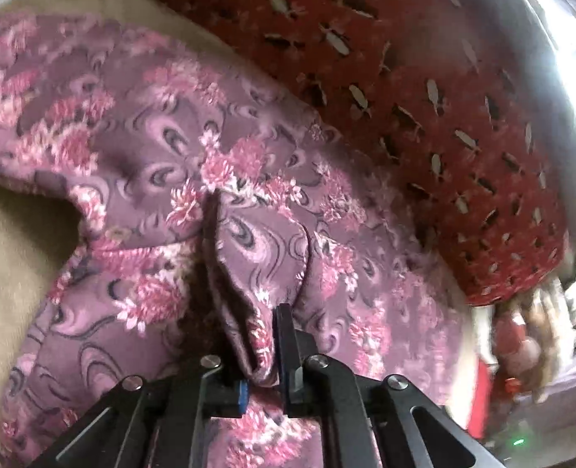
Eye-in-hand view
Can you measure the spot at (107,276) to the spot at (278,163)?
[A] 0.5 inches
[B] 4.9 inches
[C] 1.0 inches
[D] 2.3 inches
[B]
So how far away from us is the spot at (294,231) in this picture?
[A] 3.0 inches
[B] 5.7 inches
[B]
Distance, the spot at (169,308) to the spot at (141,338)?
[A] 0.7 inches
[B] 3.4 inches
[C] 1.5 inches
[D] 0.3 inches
[A]
